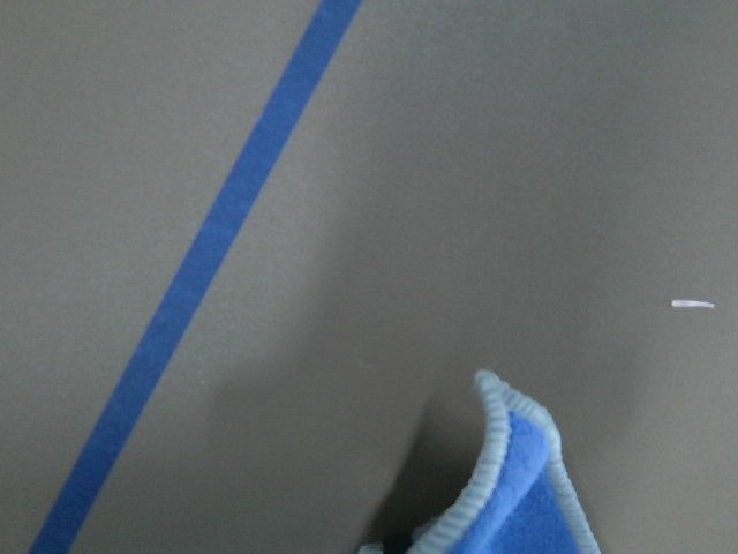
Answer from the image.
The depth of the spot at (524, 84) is 16.5 cm.
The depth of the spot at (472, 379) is 17.2 cm.
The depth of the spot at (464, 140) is 16.4 cm.
